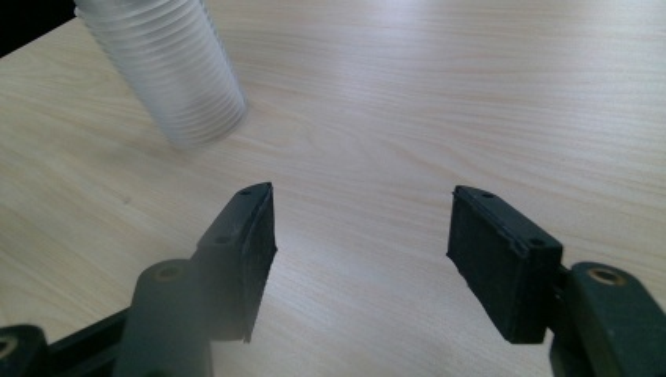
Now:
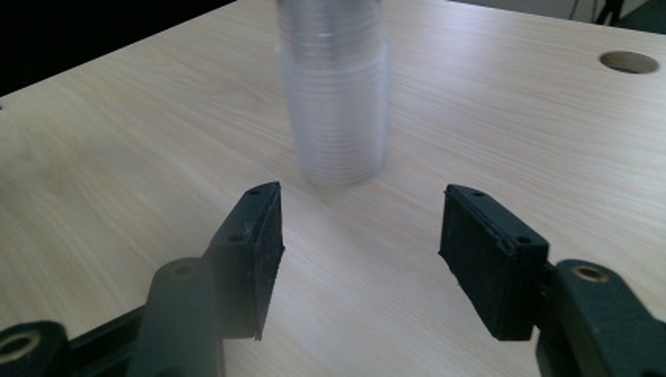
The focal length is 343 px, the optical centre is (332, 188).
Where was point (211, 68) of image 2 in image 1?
[88, 63]
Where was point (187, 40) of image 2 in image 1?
[66, 40]
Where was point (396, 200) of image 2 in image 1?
[252, 149]
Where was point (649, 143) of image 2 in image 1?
[494, 50]
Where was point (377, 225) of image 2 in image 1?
[232, 176]
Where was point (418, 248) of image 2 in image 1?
hidden
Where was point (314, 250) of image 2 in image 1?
[169, 212]
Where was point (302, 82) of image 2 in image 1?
[109, 45]
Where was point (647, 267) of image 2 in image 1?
[475, 160]
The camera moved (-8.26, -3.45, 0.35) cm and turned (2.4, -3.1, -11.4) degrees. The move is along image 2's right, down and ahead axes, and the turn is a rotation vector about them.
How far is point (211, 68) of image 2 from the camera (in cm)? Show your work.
Match in image 1: (88, 63)
Lens distortion: small
With the camera's turn undone = (88, 63) rotated by (-2.4, 3.1, 11.4) degrees = (145, 41)
Disparity in x = 145 - 211 = -66 px
Pixels from centre = 145 - 332 = -187 px
Depth = (focal length * move right - pixels from centre * move ahead) / disparity = (343 * (-8.26) - (-187) * 0.35) / (-66) = (-2833.18 - (-65.45)) / (-66) = -2767.73 / (-66) = 41.9 cm
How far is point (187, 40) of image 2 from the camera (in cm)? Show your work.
Match in image 1: (66, 40)
Lens distortion: small
With the camera's turn undone = (66, 40) rotated by (-2.4, 3.1, 11.4) degrees = (130, 17)
Disparity in x = 130 - 187 = -57 px
Pixels from centre = 130 - 332 = -202 px
Depth = (focal length * move right - pixels from centre * move ahead) / disparity = (343 * (-8.26) - (-202) * 0.35) / (-57) = (-2833.18 - (-70.7)) / (-57) = -2762.48 / (-57) = 48.5 cm
